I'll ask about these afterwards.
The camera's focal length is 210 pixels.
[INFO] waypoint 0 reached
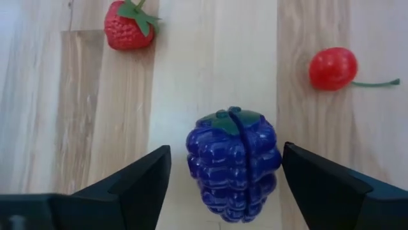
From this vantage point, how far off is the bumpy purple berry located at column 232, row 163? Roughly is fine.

9 cm or so.

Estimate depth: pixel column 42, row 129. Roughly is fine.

Roughly 16 cm from the viewpoint.

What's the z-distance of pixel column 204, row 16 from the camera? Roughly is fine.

The depth is 15 cm.

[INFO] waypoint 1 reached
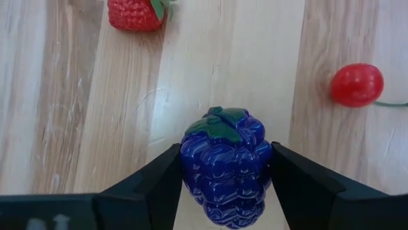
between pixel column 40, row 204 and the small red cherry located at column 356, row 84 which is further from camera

That's the small red cherry located at column 356, row 84.

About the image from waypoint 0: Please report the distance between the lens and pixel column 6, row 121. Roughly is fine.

Estimated at 17 cm.

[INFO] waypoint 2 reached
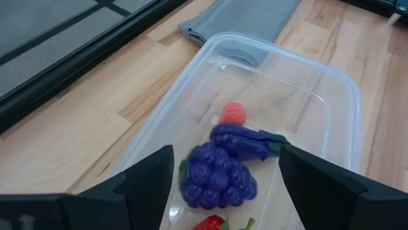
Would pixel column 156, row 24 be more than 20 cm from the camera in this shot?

Yes

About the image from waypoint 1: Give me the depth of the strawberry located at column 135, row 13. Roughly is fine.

About 11 cm from the camera.

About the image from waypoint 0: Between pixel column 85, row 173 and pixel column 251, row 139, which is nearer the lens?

Pixel column 251, row 139 is nearer the lens.

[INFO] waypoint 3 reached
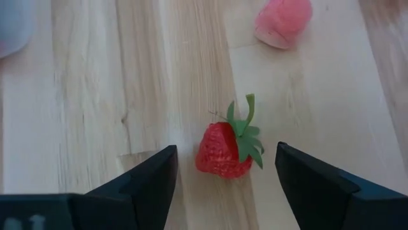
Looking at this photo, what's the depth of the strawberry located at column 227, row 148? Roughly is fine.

Approximately 11 cm.

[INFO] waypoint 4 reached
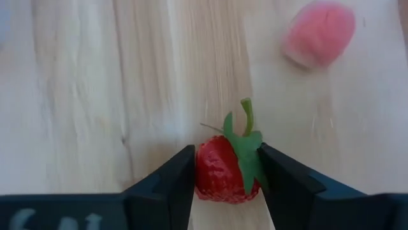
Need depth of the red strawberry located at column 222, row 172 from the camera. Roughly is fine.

It's roughly 9 cm from the lens.

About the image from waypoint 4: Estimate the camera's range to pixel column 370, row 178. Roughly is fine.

Estimated at 11 cm.

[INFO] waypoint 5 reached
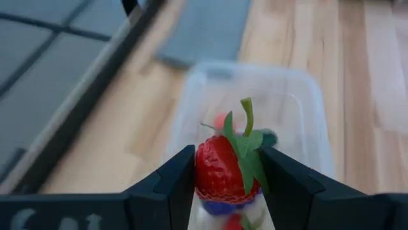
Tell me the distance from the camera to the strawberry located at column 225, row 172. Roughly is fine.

9 cm or so.

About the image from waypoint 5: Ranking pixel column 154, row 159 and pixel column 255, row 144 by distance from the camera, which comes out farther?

Pixel column 154, row 159, it's more distant.

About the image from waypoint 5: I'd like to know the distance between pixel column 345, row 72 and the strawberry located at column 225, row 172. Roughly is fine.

I'd say 32 cm.

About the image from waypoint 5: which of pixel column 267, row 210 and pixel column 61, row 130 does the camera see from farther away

That would be pixel column 61, row 130.

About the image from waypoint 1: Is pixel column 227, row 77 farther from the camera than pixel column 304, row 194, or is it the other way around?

Pixel column 227, row 77 is further away.

